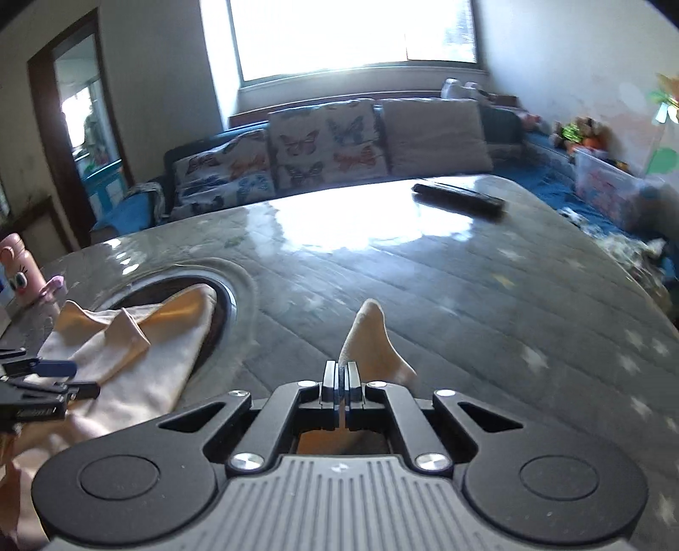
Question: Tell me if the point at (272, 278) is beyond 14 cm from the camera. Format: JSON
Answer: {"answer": true}

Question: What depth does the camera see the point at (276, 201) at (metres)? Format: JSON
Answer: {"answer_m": 0.563}

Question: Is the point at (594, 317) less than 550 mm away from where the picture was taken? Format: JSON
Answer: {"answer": true}

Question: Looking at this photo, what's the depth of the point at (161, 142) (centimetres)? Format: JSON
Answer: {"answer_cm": 172.0}

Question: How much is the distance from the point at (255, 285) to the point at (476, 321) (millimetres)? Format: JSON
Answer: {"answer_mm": 240}

